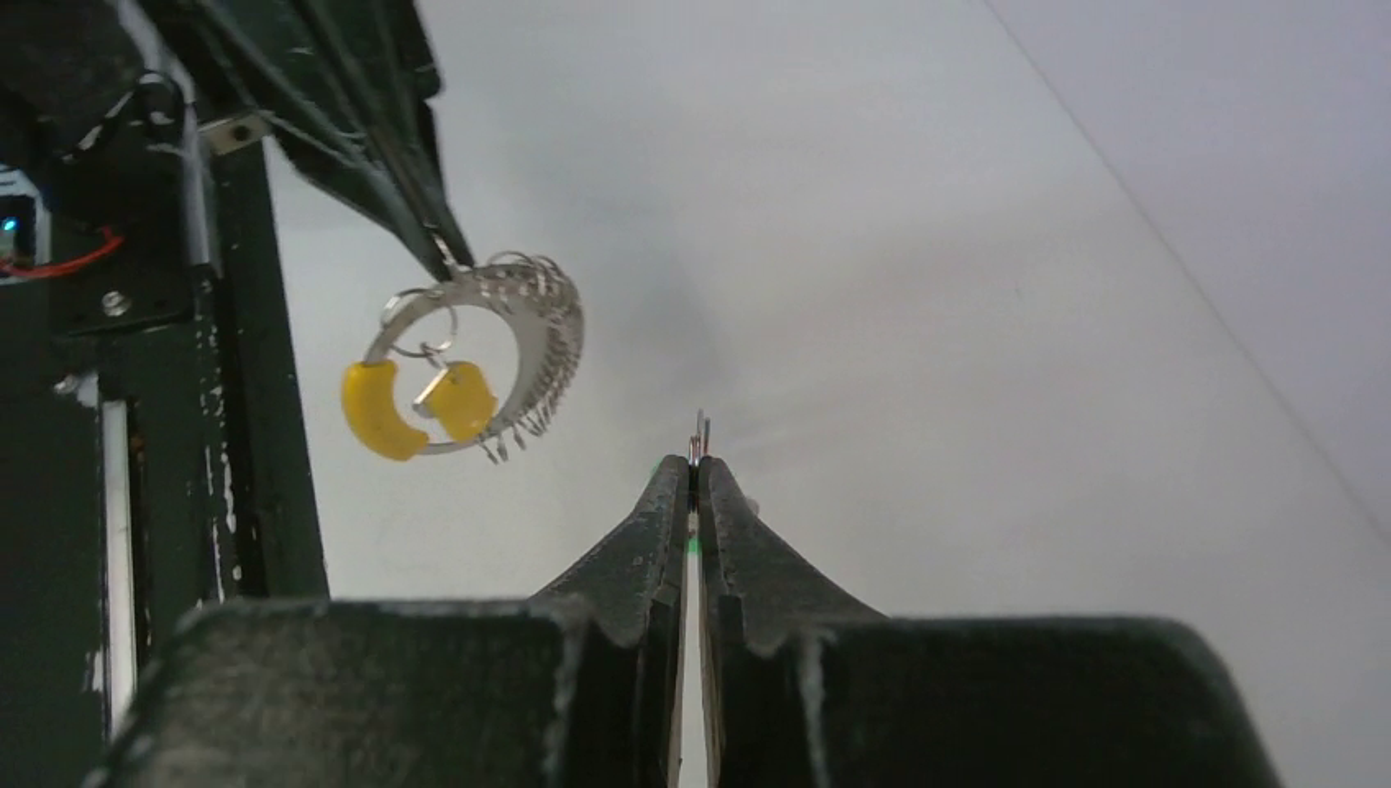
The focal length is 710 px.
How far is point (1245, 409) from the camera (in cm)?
55.2
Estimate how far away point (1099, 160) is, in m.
0.66
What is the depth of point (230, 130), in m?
0.23
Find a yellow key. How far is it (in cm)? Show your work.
Pixel: (465, 399)
Opposite edges: (435, 376), (487, 424)
Span in pixels = √((487 - 435)² + (424 - 376)²) = 71 px
Real span ≈ 2.6 cm
Depth = focal length × real span / span in pixels = 710 × 2.6 / 71 = 26.0 cm
